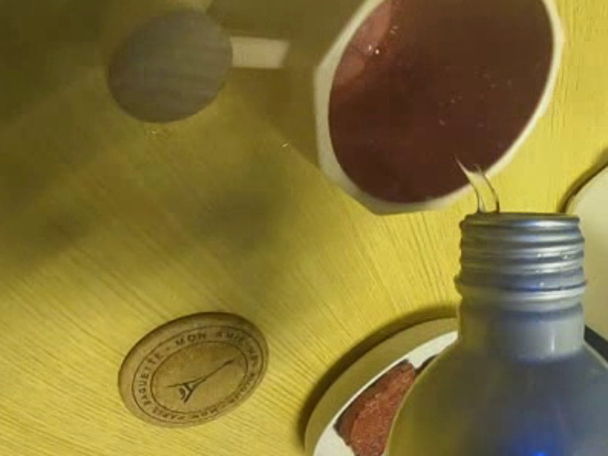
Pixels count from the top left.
The round cork coaster near (192, 369) is how far from the camera?

27.5 cm from the camera.

nearer the camera? the spot at pixel (486, 118) or the bottle near (519, 442)

Pretty sure it's the bottle near (519, 442).

For the spot at pixel (498, 244) and the cup near (418, 77), whose distance to the camera is larger?

The cup near (418, 77), by depth.

the depth at the spot at pixel (300, 276)?

About 29.1 cm from the camera.

What's the depth of the spot at pixel (553, 325) in this frame?

Roughly 8.5 cm.

